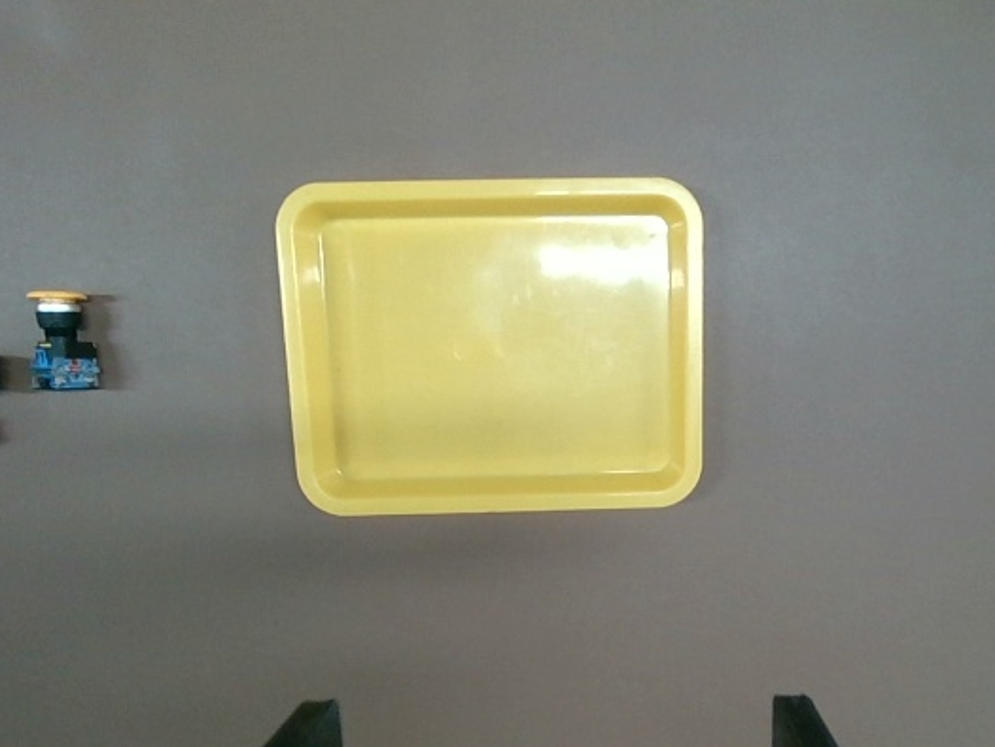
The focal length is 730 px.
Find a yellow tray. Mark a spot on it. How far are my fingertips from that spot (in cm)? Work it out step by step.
Where the fingertips would meet: pixel (557, 710), depth ≈ 16.4 cm
Yellow tray: pixel (494, 337), depth ≈ 60.8 cm
Ahead = object depth - fingertip depth = 60.8 - 16.4 = 44.4 cm
Right of the fingertips ≈ -8.2 cm
Down from the fingertips ≈ -14.8 cm
Straight-line distance = √(ahead² + right² + down²) = √(44.4² + (-8.2)² + (-14.8)²) = 47.5 cm
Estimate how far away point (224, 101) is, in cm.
57.1
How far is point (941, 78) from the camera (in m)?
0.582
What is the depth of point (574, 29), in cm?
56.9
